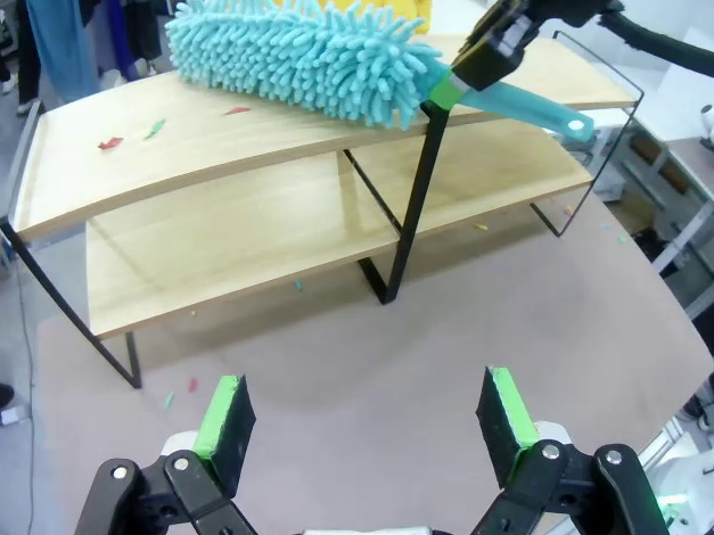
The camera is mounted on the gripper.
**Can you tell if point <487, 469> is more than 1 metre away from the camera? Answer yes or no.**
No

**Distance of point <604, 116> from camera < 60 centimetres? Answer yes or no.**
No

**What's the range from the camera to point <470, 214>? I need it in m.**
0.559 metres

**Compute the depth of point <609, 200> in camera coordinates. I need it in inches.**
82.3 inches

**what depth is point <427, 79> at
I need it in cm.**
30.7 centimetres

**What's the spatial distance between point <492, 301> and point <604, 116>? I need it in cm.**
91.9 centimetres

